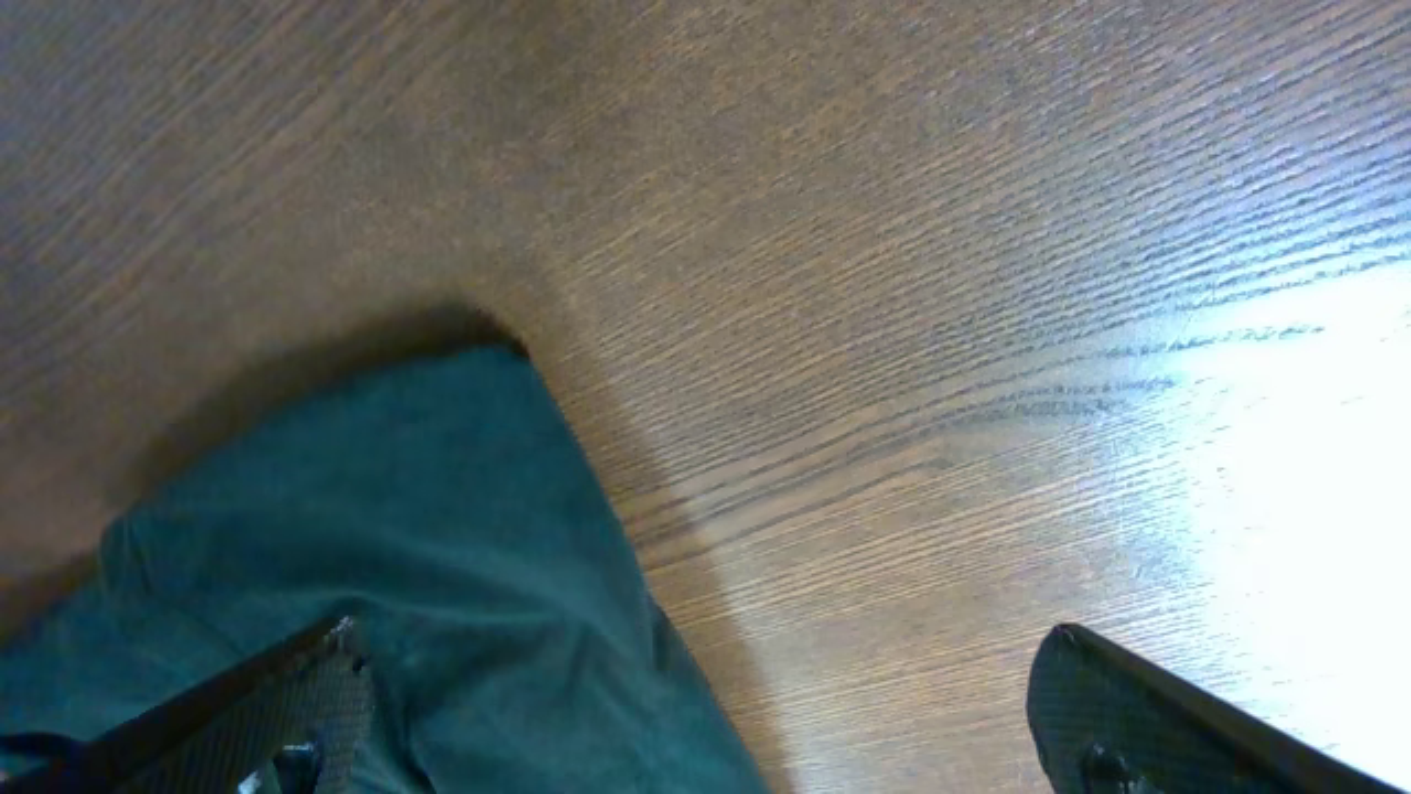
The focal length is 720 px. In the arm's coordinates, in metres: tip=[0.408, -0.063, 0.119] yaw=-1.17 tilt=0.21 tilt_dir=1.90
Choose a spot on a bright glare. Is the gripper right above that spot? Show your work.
Bright glare: pixel (1304, 420)
Going straight down, the gripper lands at: (792, 342)
Offset right in the image: about 0.136 m
Offset up in the image: about -0.012 m
Image right, in the arm's axes = (cos(yaw), sin(yaw)) = (cos(-1.17), sin(-1.17)) = (0.390, -0.921)
Image up, in the arm's axes = (-sin(yaw), cos(yaw)) = (0.921, 0.390)
Move = offset right * image right + offset up * image up = 0.136 * (0.390, -0.921) + (-0.012) * (0.921, 0.390) = (0.042, -0.130) m
Target = tip + move = (0.408, -0.063) + (0.042, -0.130) = (0.450, -0.193) m
Length of the move = sqrt(0.042^2 + (-0.130)^2) = 0.137 m
Lined up (within 0.02 m)? 0.137 >= 0.02, so no
